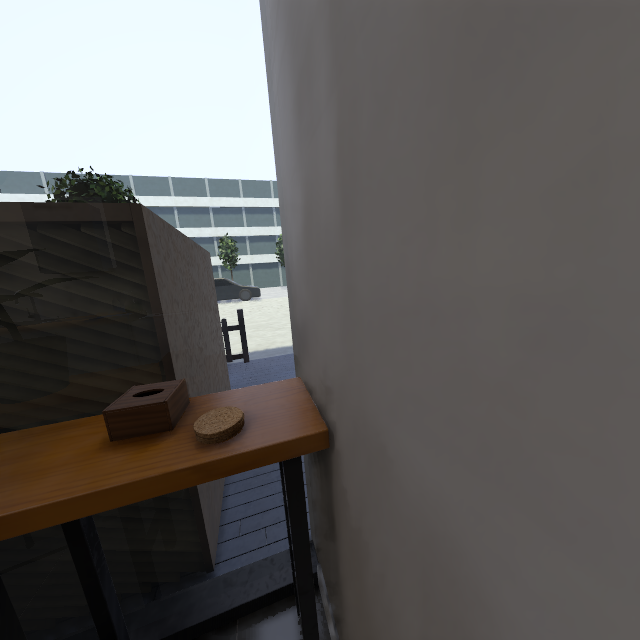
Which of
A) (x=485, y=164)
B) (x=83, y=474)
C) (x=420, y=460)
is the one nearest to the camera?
(x=485, y=164)

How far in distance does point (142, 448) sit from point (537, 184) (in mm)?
667

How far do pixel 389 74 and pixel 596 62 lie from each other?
16.1 cm

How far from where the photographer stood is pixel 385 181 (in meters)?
0.220

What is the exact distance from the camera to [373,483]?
0.332m

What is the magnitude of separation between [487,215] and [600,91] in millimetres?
53

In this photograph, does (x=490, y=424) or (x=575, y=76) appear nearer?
(x=575, y=76)

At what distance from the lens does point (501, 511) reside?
0.483 ft

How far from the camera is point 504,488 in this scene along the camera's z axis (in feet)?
0.471

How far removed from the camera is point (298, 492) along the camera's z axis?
20.36 inches

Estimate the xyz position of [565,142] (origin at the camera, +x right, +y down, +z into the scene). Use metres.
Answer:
(0.102, -0.074, 0.099)

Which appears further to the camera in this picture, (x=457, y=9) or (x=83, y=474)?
(x=83, y=474)

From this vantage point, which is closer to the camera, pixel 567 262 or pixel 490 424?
pixel 567 262

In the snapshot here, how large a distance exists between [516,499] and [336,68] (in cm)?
44.5

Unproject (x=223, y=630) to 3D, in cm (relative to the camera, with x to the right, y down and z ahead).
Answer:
(-33.8, 108.8, 82.9)

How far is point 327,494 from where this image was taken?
2.078ft

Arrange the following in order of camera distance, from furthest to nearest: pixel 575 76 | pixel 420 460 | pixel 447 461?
pixel 420 460 > pixel 447 461 > pixel 575 76

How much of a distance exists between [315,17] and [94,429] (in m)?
0.881

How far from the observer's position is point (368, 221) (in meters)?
0.258

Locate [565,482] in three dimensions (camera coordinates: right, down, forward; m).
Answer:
(0.117, 0.078, 0.113)

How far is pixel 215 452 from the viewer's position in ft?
1.471

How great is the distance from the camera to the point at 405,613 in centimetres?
28.7

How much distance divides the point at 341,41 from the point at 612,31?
0.957 ft
